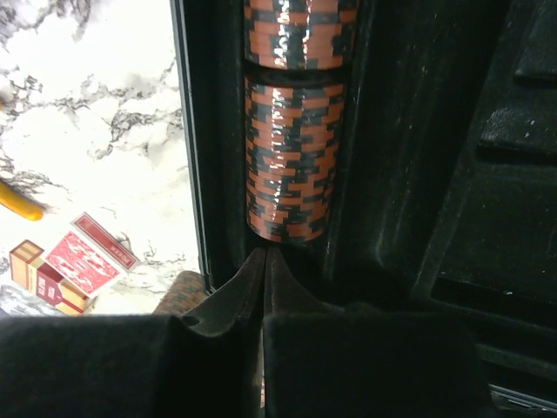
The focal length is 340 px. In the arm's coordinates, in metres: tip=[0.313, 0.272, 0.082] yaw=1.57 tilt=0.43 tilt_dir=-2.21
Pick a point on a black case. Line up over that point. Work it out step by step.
Black case: at (444, 222)
Going straight down, the gripper lands at: (311, 181)
Gap right in the picture ≈ 0.070 m
Gap up in the picture ≈ 0.012 m (as if seen from straight overhead; perspective puts the point's pixel below the landing spot)
Picture right, in the arm's axes = (cos(yaw), sin(yaw)) = (cos(1.57), sin(1.57)) = (0.001, 1.000)
Picture up, in the arm's axes = (-sin(yaw), cos(yaw)) = (-1.000, 0.001)
Move = gap right * picture right + gap up * picture up = 0.070 * (0.001, 1.000) + 0.012 * (-1.000, 0.001) = (-0.012, 0.070) m
Goal = tip + move = (0.313, 0.272) + (-0.012, 0.070) = (0.301, 0.342) m
Distance to move = sqrt((-0.012)^2 + 0.070^2) = 0.071 m
Lined up already (within 0.02 m)? 0.071 >= 0.02, so no
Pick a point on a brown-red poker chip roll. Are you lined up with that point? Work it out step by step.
Brown-red poker chip roll: at (292, 143)
Going straight down, the gripper lands at: (311, 181)
Gap right in the picture ≈ 0.008 m (as if seen from straight overhead; perspective puts the point's pixel left of the landing spot)
Gap up in the picture ≈ 0.049 m
Picture right, in the arm's axes = (cos(yaw), sin(yaw)) = (cos(1.57), sin(1.57)) = (0.001, 1.000)
Picture up, in the arm's axes = (-sin(yaw), cos(yaw)) = (-1.000, 0.001)
Move = gap right * picture right + gap up * picture up = 0.008 * (0.001, 1.000) + 0.049 * (-1.000, 0.001) = (-0.049, 0.008) m
Goal = tip + move = (0.313, 0.272) + (-0.049, 0.008) = (0.264, 0.280) m
Distance to move = sqrt((-0.049)^2 + 0.008^2) = 0.050 m
Lined up (within 0.02 m)? 0.050 >= 0.02, so no
